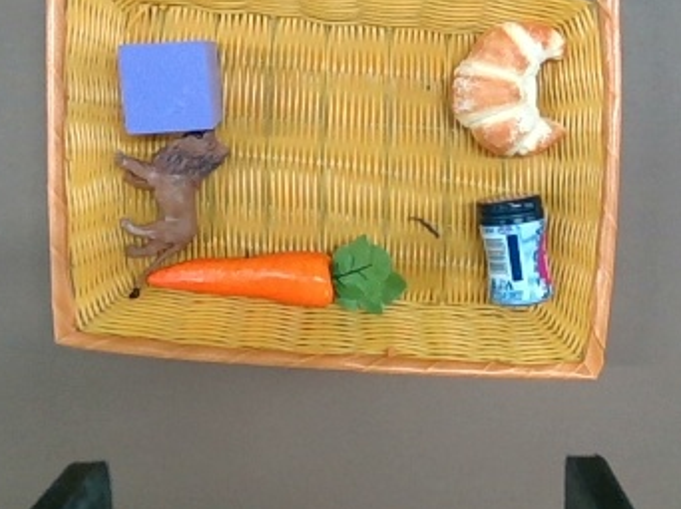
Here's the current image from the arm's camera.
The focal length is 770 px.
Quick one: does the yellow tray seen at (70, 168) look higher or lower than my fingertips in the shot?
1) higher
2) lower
1)

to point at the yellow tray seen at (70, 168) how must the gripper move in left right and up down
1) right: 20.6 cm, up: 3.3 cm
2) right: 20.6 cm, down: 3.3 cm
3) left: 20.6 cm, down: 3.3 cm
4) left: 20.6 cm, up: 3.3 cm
4)

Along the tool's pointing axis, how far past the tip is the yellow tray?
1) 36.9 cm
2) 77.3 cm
1)

